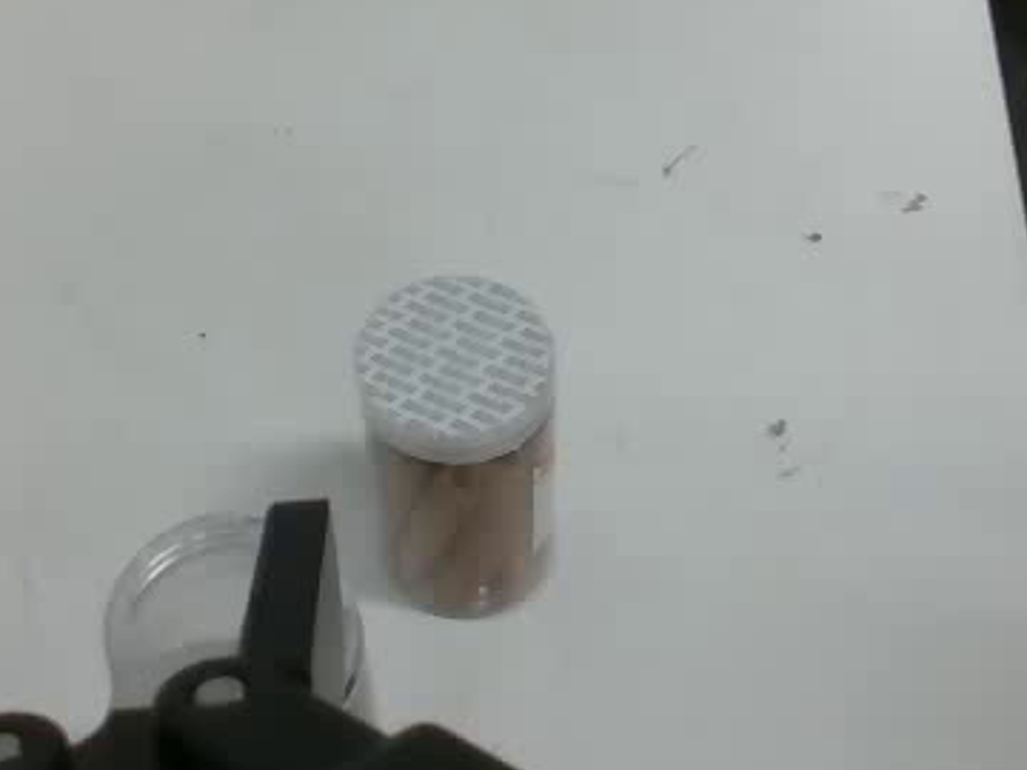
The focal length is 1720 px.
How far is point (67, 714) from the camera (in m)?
0.602
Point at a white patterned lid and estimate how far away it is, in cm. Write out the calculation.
Pixel: (455, 355)
Edges: (358, 370), (554, 370)
Size in pixels = 554 - 358 = 196 px
Actual size ≈ 6.2 cm
Distance from the camera = focal length × actual size / size in pixels = 1720 × 6.2 / 196 = 54.4 cm
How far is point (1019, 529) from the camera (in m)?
0.628
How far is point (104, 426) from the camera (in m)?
0.675
